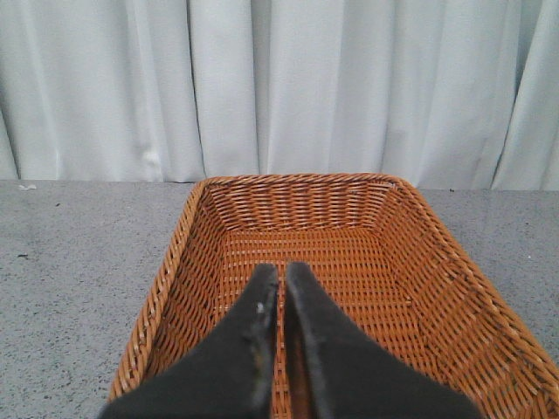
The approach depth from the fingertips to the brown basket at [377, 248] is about 0.31 meters.
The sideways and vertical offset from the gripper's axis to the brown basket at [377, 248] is 0.11 meters to the right and 0.14 meters down.
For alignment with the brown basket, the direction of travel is right.
